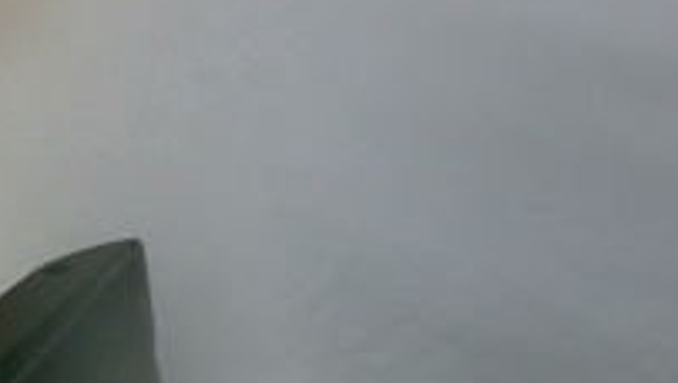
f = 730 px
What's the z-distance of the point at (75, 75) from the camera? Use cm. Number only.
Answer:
19.7
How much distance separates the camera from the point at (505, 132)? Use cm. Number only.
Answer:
15.6
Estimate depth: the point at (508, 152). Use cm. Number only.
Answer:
15.3
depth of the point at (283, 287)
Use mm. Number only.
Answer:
149
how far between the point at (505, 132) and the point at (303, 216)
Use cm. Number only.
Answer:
4.7
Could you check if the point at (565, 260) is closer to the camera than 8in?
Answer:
yes
